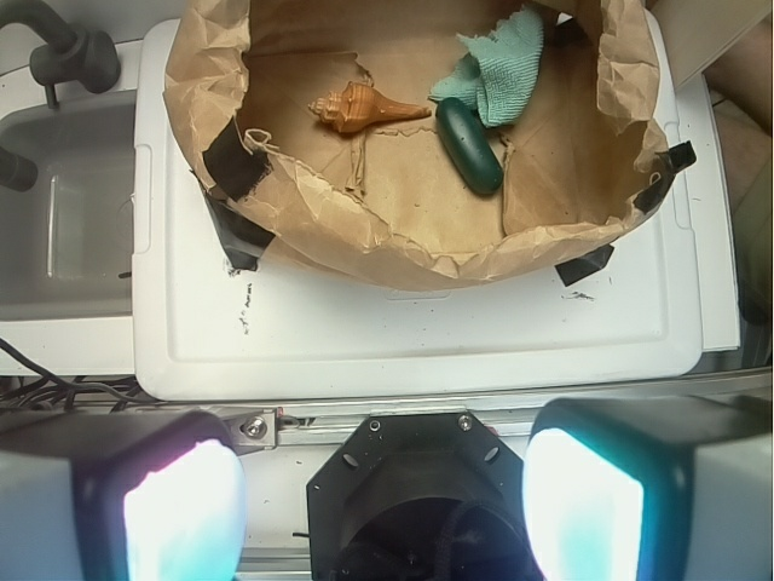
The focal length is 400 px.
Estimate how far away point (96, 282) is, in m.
0.368
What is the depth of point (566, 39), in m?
0.274
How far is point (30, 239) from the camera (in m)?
0.357
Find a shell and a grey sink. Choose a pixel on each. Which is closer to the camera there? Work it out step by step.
Shell: at (364, 109), depth: about 26.6 cm
Grey sink: at (61, 218), depth: about 37.5 cm
Depths: 26.6 < 37.5
Closer: shell
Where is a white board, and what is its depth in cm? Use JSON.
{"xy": [411, 333], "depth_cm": 28.2}
